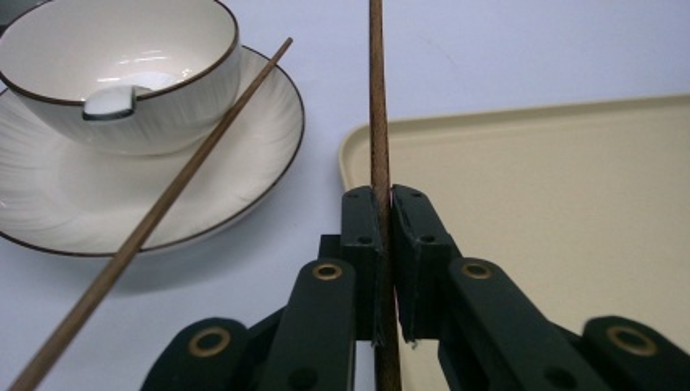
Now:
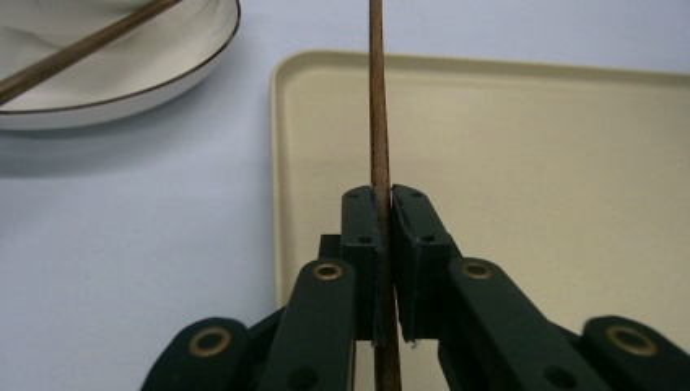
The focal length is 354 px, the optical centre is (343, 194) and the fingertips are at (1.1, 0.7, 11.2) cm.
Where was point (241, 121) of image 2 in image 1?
[318, 202]
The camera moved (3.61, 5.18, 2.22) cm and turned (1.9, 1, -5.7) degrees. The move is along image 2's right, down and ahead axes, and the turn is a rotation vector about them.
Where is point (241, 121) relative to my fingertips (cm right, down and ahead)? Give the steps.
Same point in image 1: (318, 202)
Lens distortion: small
With the camera's turn undone = (318, 202) rotated by (-1.9, -1, 5.7) degrees = (311, 211)
Disparity in y = 211 - 121 = 90 px
Pixels from centre = 211 - 194 = 17 px
Depth = (focal length * move down - pixels from centre * move ahead) / disparity = (354 * 5.18 - 17 * 2.22) / 90 = (1833.72 - 37.74) / 90 = 1795.98 / 90 = 20.0 cm
Right of the camera = (x - centre x) * depth / focal length = (241 - 343) * 20.0 / 354 = -5.8 cm
Down from the camera = (y - centre y) * depth / focal length = (121 - 194) * 20.0 / 354 = -4.1 cm
Offset = (right, down, depth) - fingertips = (-5.8, -4.1, 20.0) - (1.1, 0.7, 11.2) = (-6.9, -4.8, 8.8) cm
Between the fingers? no
